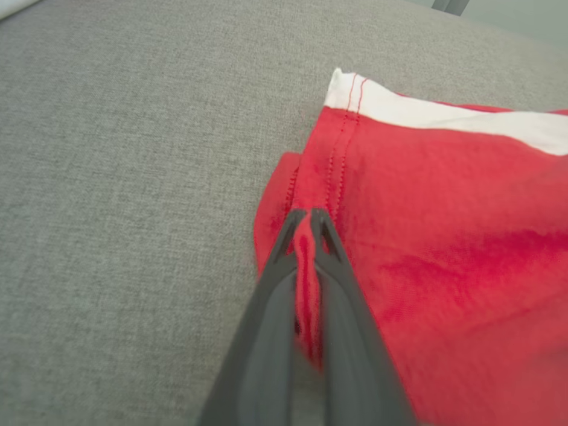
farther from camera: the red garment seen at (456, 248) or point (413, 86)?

Point (413, 86), I'd say.

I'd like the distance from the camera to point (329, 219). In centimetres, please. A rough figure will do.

About 9 cm from the camera.

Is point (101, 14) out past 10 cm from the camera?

yes

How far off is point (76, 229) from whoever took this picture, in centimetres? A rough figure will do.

It's 12 cm away.

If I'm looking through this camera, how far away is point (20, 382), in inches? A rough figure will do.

Close to 4 in.

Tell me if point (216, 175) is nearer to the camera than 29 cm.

yes

